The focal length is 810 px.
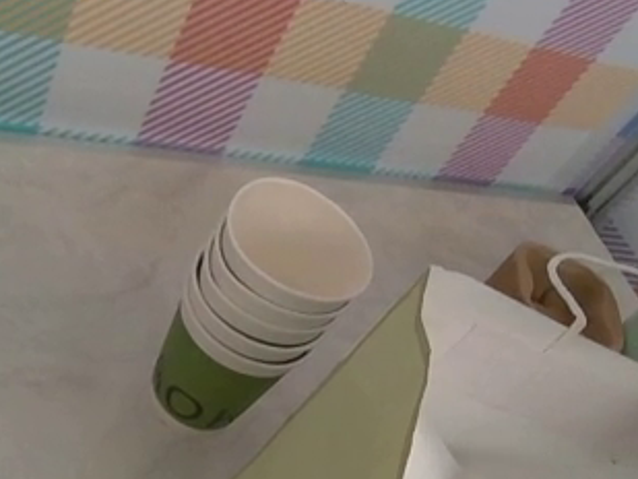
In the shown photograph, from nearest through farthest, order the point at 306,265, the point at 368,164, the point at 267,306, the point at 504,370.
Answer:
the point at 504,370
the point at 267,306
the point at 306,265
the point at 368,164

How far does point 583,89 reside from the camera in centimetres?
88.4

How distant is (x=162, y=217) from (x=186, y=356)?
205 millimetres

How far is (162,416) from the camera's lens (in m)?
0.53

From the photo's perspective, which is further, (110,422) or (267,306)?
(110,422)

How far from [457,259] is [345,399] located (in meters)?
0.50

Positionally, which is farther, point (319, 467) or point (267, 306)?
point (267, 306)

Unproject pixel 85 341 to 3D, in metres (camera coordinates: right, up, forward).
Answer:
(-0.159, -0.070, 0.542)

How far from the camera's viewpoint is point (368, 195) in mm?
810

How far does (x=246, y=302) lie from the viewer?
428 mm

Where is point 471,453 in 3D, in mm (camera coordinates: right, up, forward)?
(73, -102, 390)

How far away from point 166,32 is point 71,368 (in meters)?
0.28

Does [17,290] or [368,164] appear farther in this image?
[368,164]

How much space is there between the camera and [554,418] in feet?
1.20

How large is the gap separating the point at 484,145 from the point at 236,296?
540mm

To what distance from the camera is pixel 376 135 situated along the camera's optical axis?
82.5 cm

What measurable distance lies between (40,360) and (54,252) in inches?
3.70

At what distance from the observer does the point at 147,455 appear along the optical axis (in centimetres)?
50.7

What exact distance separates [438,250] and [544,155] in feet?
0.78

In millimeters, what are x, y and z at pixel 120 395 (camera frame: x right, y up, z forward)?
(-131, -103, 526)

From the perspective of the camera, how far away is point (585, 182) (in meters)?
1.03

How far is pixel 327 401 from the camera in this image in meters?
0.34

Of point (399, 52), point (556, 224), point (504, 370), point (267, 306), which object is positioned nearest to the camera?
point (504, 370)
